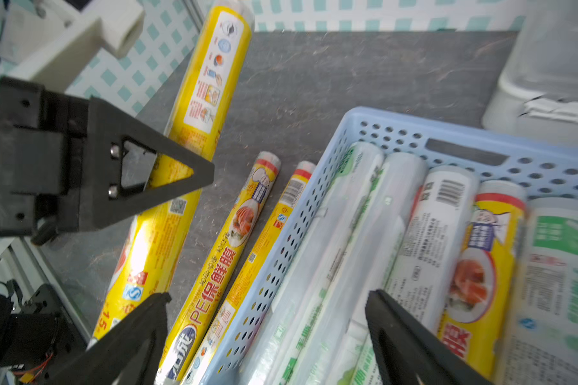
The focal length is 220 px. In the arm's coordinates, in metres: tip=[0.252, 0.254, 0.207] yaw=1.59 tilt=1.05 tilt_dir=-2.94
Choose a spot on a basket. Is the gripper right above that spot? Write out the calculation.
Basket: pixel (497, 157)
Where the gripper would land: (311, 323)
Offset right in the picture: about 0.204 m
Offset up in the picture: about 0.134 m
Picture right, in the arm's axes = (cos(yaw), sin(yaw)) = (cos(1.59), sin(1.59)) = (-0.019, 1.000)
Picture up, in the arm's axes = (-sin(yaw), cos(yaw)) = (-1.000, -0.019)
Move = offset right * picture right + offset up * picture up = 0.204 * (-0.019, 1.000) + 0.134 * (-1.000, -0.019) = (-0.138, 0.201) m
Goal = tip + move = (0.252, 0.254) + (-0.138, 0.201) = (0.114, 0.455) m
Length of the move = sqrt((-0.138)^2 + 0.201^2) = 0.244 m
Lined up (within 0.02 m)? 0.244 >= 0.02, so no
